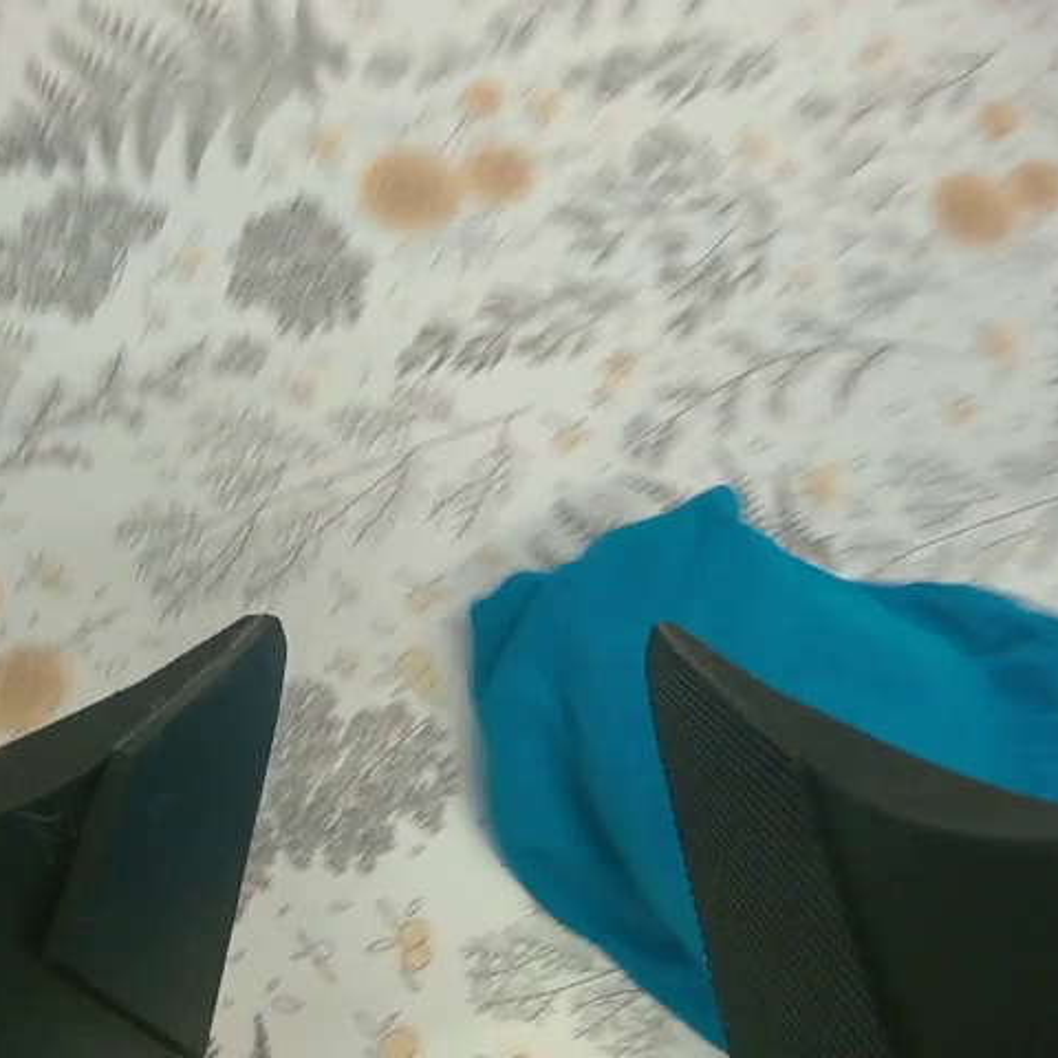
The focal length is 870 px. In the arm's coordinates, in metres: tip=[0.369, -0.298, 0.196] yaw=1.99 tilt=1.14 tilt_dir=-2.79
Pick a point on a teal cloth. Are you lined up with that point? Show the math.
Teal cloth: pixel (1023, 699)
Where the gripper would land if lowered straight down: (391, 706)
Offset right in the picture ≈ 0.244 m
Offset up in the picture ≈ 0.004 m
Picture right, in the arm's axes = (cos(yaw), sin(yaw)) = (cos(1.99), sin(1.99)) = (-0.407, 0.913)
Picture up, in the arm's axes = (-sin(yaw), cos(yaw)) = (-0.913, -0.407)
Move = offset right × picture right + offset up × picture up = 0.244 × (-0.407, 0.913) + 0.004 × (-0.913, -0.407) = (-0.103, 0.221) m
Target = tip + move = (0.369, -0.298) + (-0.103, 0.221) = (0.266, -0.077) m
Length of the move = √((-0.103)² + 0.221²) = 0.244 m
Lined up (within 0.02 m)? 0.244 ≥ 0.02, so no
